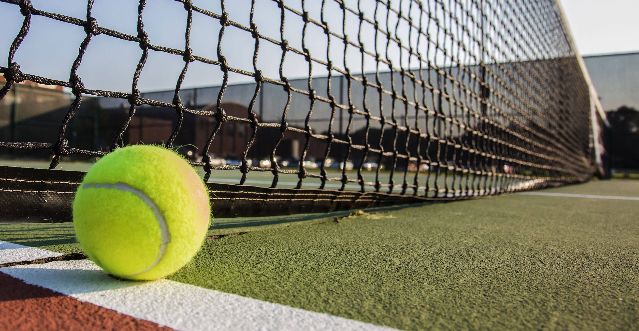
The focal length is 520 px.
The physical width of the tennis ball at <140, 213> comes out to 6.6 centimetres.
Seen from the camera, the tennis ball at <140, 213> lies at a depth of 24.7 centimetres.
